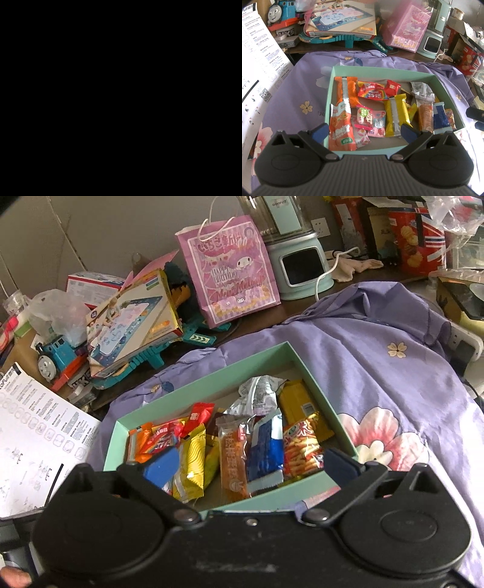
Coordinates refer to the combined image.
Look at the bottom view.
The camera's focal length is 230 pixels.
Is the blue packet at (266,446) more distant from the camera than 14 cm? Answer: yes
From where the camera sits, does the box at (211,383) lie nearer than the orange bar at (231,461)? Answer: no
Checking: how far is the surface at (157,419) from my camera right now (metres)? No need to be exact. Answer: 0.43
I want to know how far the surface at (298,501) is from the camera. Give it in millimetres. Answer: 240
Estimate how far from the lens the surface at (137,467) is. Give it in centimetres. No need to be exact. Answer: 8
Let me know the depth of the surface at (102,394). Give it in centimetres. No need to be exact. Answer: 67
